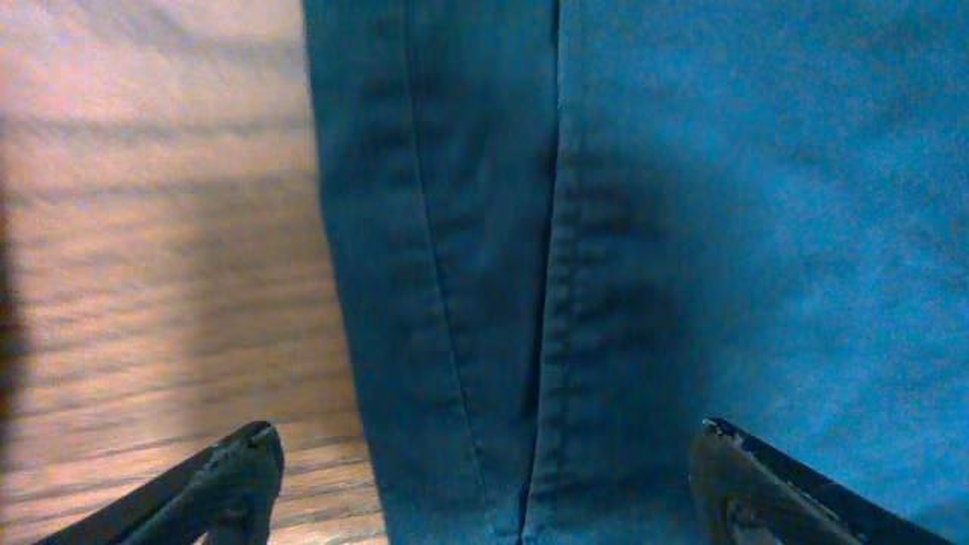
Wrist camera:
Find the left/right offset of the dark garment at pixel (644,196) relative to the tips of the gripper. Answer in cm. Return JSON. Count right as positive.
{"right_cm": 4.1}

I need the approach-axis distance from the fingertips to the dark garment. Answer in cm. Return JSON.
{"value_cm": 5.3}

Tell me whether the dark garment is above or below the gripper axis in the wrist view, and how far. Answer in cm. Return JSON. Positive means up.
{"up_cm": 3.4}

